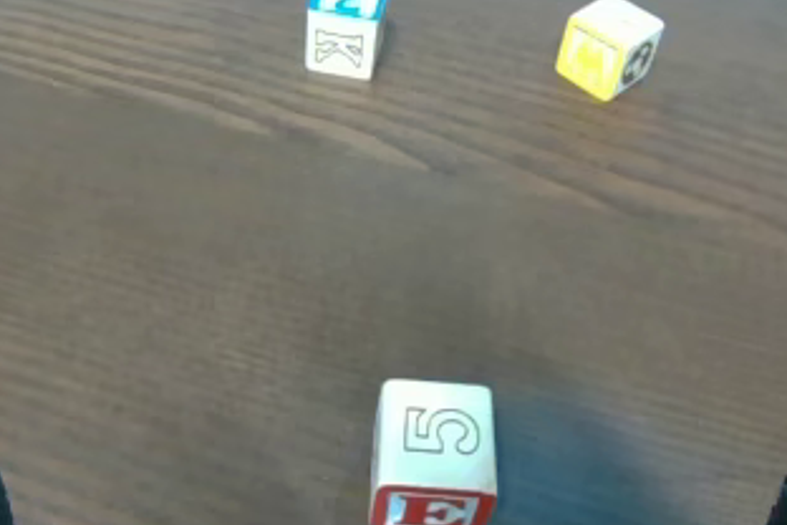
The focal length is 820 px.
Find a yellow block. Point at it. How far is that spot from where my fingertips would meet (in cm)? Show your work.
Where the fingertips would meet: pixel (373, 515), depth ≈ 9.5 cm
Yellow block: pixel (591, 59), depth ≈ 35.0 cm
Ahead = object depth - fingertip depth = 35.0 - 9.5 = 25.5 cm
Right of the fingertips ≈ 9.1 cm
Down from the fingertips ≈ -10.5 cm
Straight-line distance = sqrt(ahead^2 + right^2 + down^2) = sqrt(25.5^2 + 9.1^2 + (-10.5)^2) = 29.0 cm
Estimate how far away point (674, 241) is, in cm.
30.5
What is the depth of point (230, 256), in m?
0.280
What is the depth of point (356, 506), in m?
0.226
